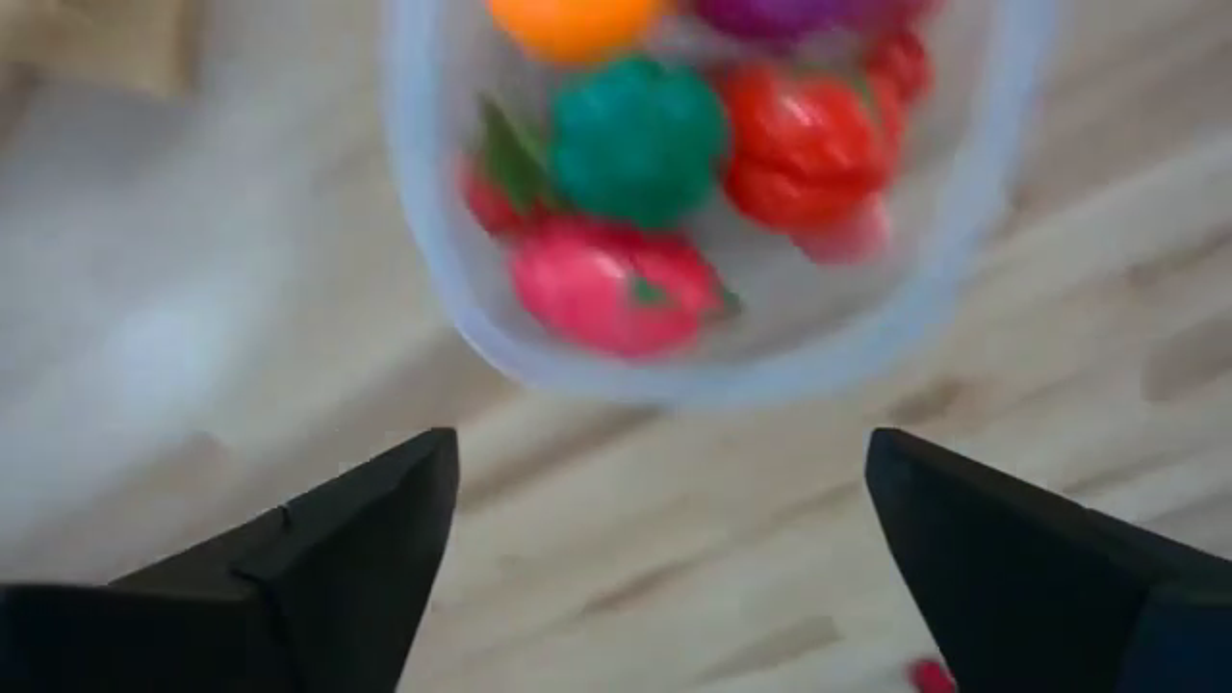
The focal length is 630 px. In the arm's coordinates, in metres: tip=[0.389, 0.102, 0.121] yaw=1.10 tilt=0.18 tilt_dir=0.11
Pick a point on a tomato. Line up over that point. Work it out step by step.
Tomato: pixel (618, 287)
Spot straight below the gripper: (628, 282)
Error right in the picture ≈ -0.002 m
Error up in the picture ≈ -0.002 m
Picture right, in the arm's axes = (cos(yaw), sin(yaw)) = (cos(1.10), sin(1.10)) = (0.454, 0.891)
Picture up, in the arm's axes = (-sin(yaw), cos(yaw)) = (-0.891, 0.454)
Move = error right · picture right + error up · picture up = -0.002 · (0.454, 0.891) + (-0.002) · (-0.891, 0.454) = (0.001, -0.003) m
Target = tip + move = (0.389, 0.102) + (0.001, -0.003) = (0.390, 0.099) m
Distance to move = √(0.001² + (-0.003)²) = 0.003 m
Lined up before moving (within 0.02 m)? 0.003 < 0.02, so yes
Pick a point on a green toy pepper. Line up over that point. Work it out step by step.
Green toy pepper: pixel (640, 118)
Spot straight below the gripper: (628, 282)
Error right in the picture ≈ 0.002 m
Error up in the picture ≈ 0.046 m
Picture right, in the arm's axes = (cos(yaw), sin(yaw)) = (cos(1.10), sin(1.10)) = (0.454, 0.891)
Picture up, in the arm's axes = (-sin(yaw), cos(yaw)) = (-0.891, 0.454)
Move = error right · picture right + error up · picture up = 0.002 · (0.454, 0.891) + 0.046 · (-0.891, 0.454) = (-0.040, 0.023) m
Target = tip + move = (0.389, 0.102) + (-0.040, 0.023) = (0.349, 0.125) m
Distance to move = √((-0.040)² + 0.023²) = 0.046 m
Lined up before moving (within 0.02 m)? 0.046 ≥ 0.02, so no
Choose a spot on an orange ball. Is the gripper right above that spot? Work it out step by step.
Orange ball: pixel (574, 31)
Spot straight below the gripper: (628, 282)
Error right in the picture ≈ -0.012 m
Error up in the picture ≈ 0.066 m
Picture right, in the arm's axes = (cos(yaw), sin(yaw)) = (cos(1.10), sin(1.10)) = (0.454, 0.891)
Picture up, in the arm's axes = (-sin(yaw), cos(yaw)) = (-0.891, 0.454)
Move = error right · picture right + error up · picture up = -0.012 · (0.454, 0.891) + 0.066 · (-0.891, 0.454) = (-0.064, 0.019) m
Target = tip + move = (0.389, 0.102) + (-0.064, 0.019) = (0.325, 0.121) m
Distance to move = √((-0.064)² + 0.019²) = 0.067 m
Lined up (within 0.02 m)? 0.067 ≥ 0.02, so no
